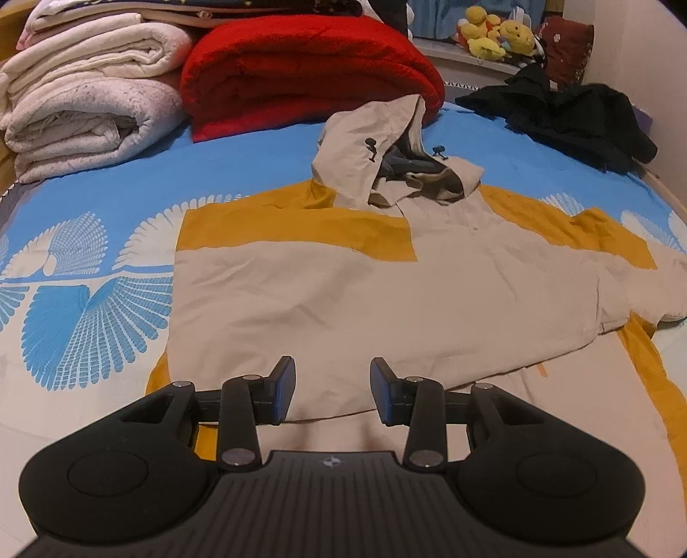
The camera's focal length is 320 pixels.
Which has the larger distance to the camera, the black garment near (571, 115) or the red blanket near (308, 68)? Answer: the black garment
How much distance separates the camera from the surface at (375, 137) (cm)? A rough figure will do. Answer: 44 cm
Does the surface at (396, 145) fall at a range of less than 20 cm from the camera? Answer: no
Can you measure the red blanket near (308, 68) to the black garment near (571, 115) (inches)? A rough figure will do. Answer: 30 in
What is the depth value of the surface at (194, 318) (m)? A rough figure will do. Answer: 0.26 m
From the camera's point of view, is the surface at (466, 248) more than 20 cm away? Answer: yes
